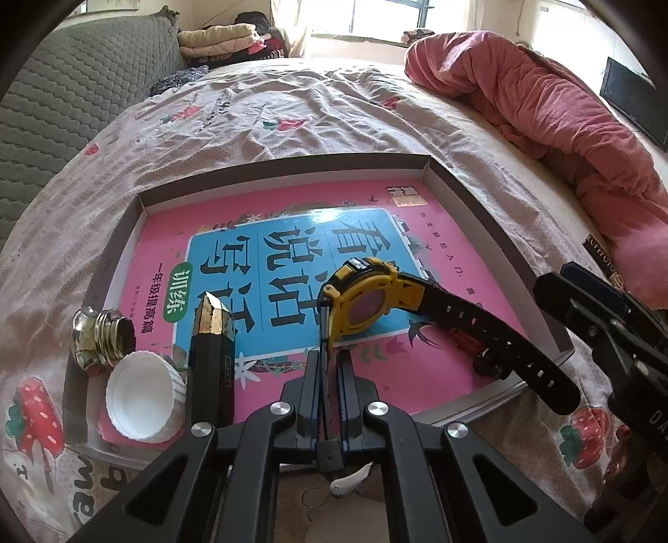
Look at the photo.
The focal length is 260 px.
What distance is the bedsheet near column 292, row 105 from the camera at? Approximately 373 millimetres.
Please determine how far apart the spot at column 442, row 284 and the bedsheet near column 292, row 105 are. It comes to 423 millimetres.
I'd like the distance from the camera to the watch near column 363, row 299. Estimated at 121 millimetres.
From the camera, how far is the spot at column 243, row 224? 193 millimetres from the camera.
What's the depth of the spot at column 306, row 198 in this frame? Depth: 214 millimetres.
